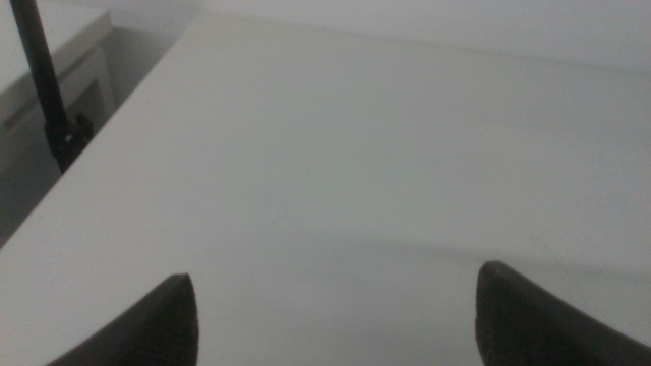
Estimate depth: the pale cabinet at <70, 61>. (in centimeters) Estimated at 50.3 cm.
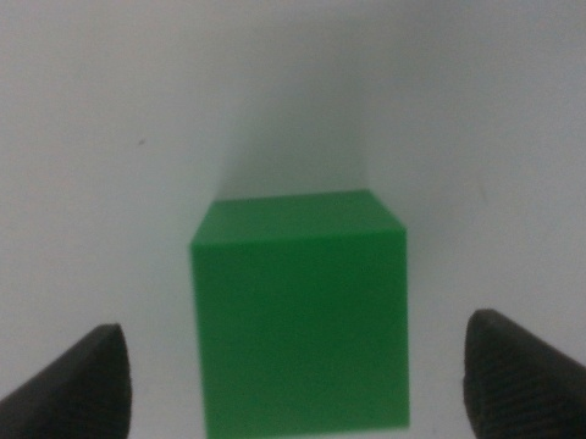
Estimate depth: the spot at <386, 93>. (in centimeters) Estimated at 16.0 cm.
